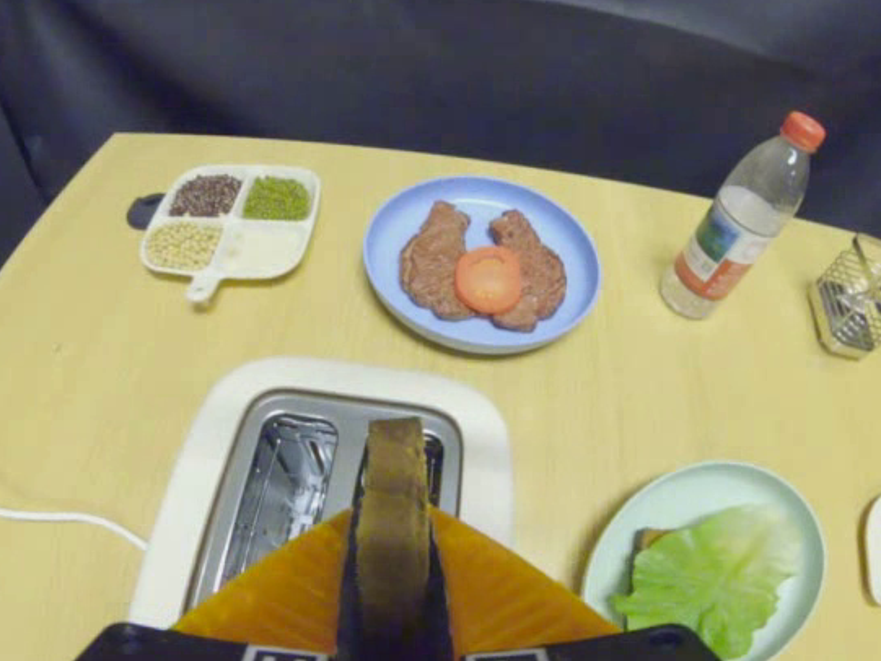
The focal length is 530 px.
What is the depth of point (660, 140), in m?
0.64
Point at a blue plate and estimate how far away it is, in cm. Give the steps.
Pixel: (487, 197)
Edges: (365, 265), (598, 265)
Size in the image = 598 - 365 = 233 px
True size ≈ 20.8 cm
Distance from the camera = focal length × true size / size in the image = 530 × 20.8 / 233 = 47.3 cm
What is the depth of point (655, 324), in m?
0.43
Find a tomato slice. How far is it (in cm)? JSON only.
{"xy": [487, 271], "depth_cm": 42.7}
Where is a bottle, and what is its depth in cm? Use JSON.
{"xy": [754, 205], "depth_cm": 33.3}
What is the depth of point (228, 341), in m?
0.39
